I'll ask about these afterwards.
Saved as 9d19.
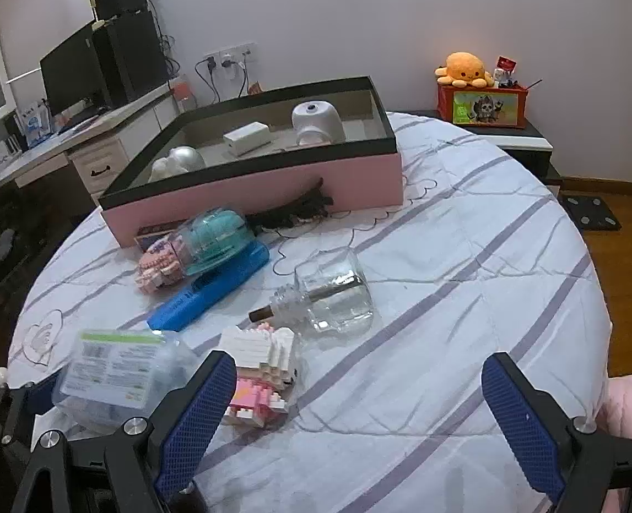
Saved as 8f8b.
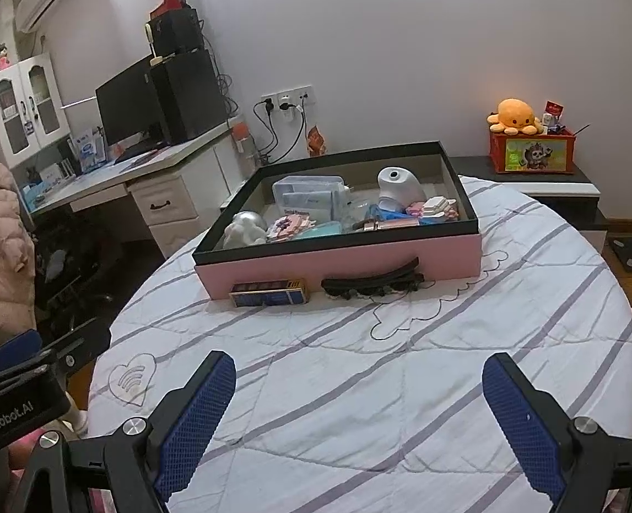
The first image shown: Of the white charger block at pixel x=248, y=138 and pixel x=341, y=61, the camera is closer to the white charger block at pixel x=248, y=138.
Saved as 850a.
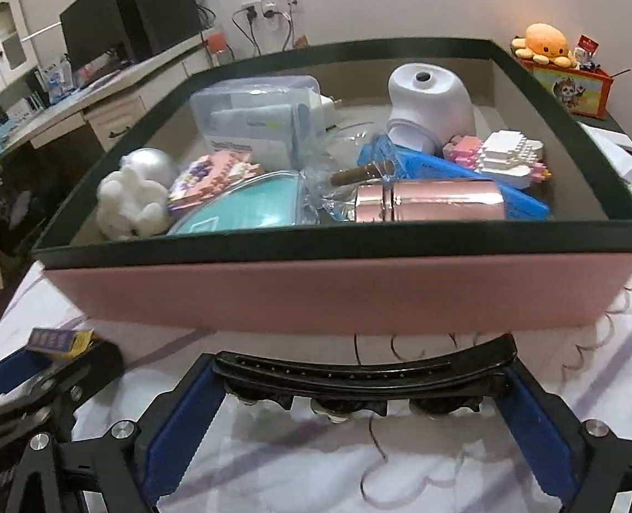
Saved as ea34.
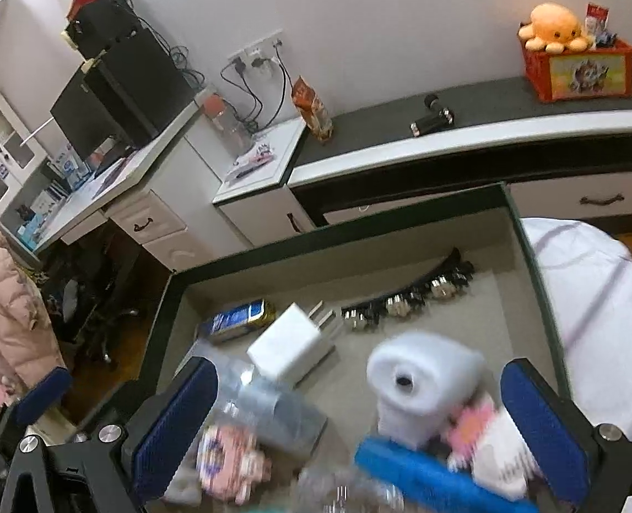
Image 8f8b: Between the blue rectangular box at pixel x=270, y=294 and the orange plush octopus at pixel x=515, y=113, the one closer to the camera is the blue rectangular box.
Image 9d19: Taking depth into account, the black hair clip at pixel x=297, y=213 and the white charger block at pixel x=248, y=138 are 18 centimeters apart.
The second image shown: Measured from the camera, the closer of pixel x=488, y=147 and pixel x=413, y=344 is pixel x=413, y=344.
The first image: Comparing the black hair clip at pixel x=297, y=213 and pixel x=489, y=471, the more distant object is the black hair clip at pixel x=297, y=213.
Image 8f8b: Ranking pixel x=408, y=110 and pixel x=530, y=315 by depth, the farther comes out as pixel x=408, y=110.
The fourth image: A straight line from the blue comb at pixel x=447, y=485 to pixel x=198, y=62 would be 141 centimeters long.
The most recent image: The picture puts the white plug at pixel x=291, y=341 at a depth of 22 centimeters.
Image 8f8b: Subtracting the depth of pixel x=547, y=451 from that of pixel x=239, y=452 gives 15 centimeters.
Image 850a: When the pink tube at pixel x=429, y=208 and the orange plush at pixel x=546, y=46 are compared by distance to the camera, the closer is the pink tube.
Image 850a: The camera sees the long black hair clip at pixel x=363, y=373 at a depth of 10 centimeters.
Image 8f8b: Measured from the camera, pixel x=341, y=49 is 122 centimeters away.
